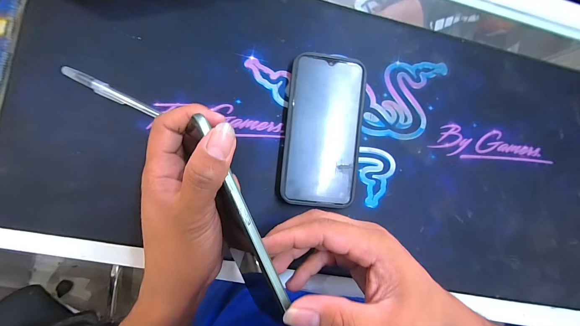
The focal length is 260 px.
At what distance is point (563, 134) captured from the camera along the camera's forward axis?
0.319 m

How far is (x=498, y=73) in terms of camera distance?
30.6cm

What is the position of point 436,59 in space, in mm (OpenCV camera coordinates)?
(170, -120, 302)

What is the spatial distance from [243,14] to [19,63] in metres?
0.220

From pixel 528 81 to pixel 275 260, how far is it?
0.358 m

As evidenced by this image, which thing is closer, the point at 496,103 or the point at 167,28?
the point at 167,28

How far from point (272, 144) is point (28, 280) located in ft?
5.105

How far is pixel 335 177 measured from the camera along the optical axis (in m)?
0.278

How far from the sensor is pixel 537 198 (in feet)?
1.041

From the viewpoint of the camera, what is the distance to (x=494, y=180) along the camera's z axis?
312 mm

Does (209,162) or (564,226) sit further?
(564,226)

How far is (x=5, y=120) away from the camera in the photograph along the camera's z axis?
248mm

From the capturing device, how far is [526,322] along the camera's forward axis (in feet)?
1.279

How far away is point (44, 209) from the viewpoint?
0.248 m

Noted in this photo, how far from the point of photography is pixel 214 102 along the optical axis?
27.3cm

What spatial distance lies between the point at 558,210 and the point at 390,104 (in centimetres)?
24.5

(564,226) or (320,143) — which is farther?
(564,226)

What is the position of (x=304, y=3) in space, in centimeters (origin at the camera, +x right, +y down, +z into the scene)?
(1.6, -17.5, 28.6)

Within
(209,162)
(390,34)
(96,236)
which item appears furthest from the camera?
(390,34)

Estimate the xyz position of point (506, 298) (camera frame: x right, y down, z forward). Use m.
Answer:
(0.254, 0.159, 0.307)

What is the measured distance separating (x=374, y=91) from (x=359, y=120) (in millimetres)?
42

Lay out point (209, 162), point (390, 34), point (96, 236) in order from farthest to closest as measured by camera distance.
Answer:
1. point (390, 34)
2. point (96, 236)
3. point (209, 162)

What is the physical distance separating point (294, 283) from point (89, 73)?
0.905 feet
